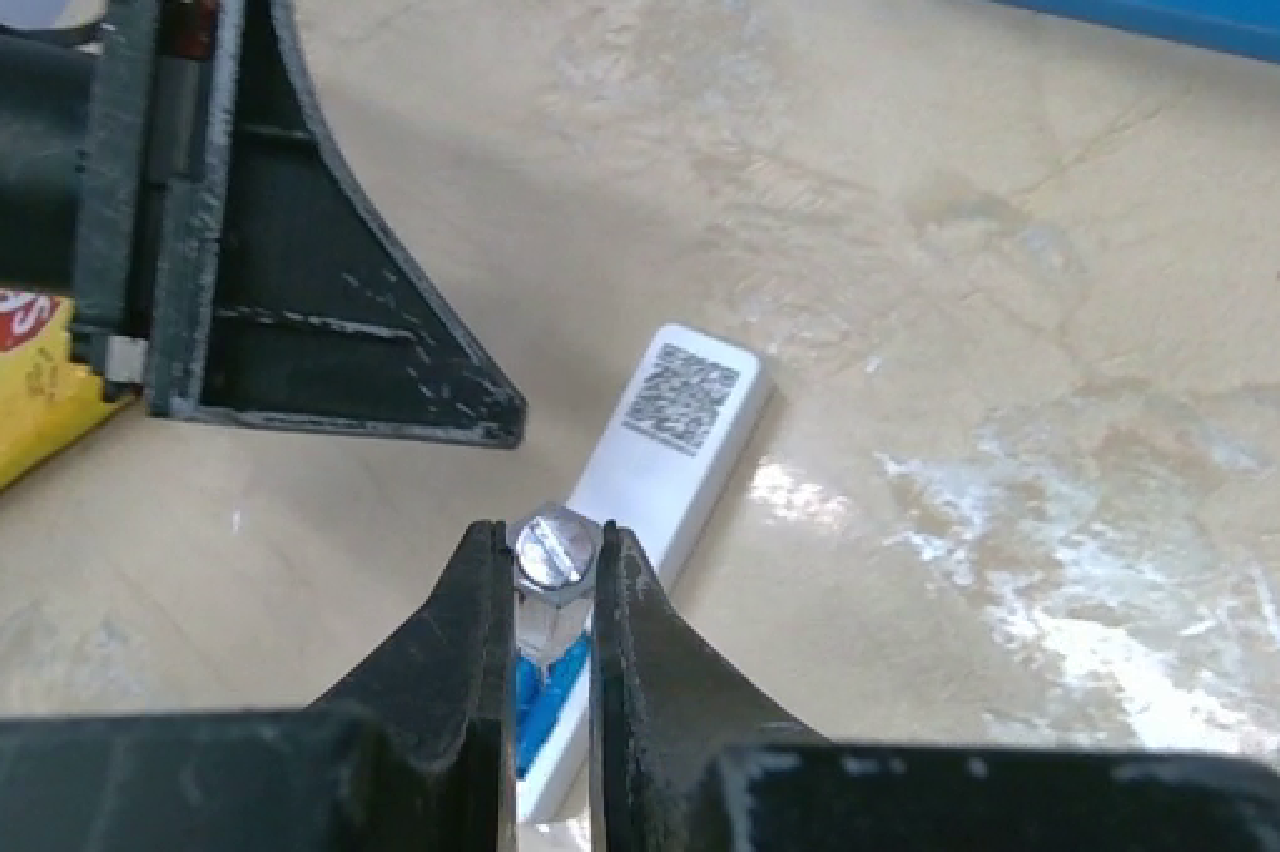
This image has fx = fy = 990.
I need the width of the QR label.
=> ~2.4cm
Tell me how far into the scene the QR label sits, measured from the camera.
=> ~28.6cm
